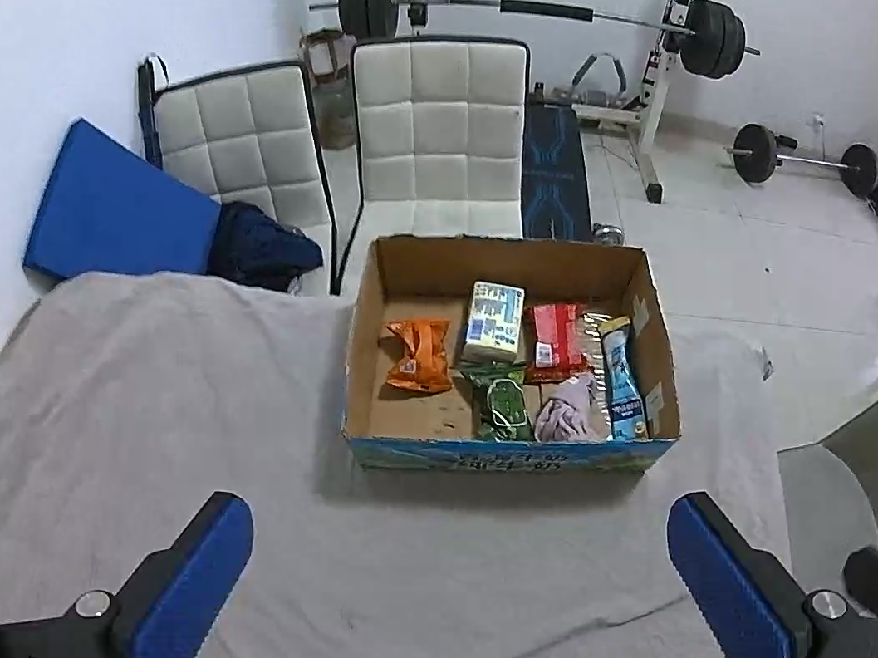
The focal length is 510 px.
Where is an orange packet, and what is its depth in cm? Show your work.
Location: (418, 354)
Edge pixels: (419, 317), (419, 395)
Apparent span = 395 - 317 = 78 px
Physical span ≈ 9.0 cm
Depth = focal length * physical span / apparent span = 510 * 9.0 / 78 = 58.8 cm
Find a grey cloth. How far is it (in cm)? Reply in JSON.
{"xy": [164, 412], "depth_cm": 56.4}
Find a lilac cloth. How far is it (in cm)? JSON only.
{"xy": [566, 419], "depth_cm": 51.5}
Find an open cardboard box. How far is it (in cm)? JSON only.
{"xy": [363, 354], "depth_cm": 54.9}
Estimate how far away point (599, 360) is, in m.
0.614
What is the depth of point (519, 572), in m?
0.486
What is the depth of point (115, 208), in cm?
77.9
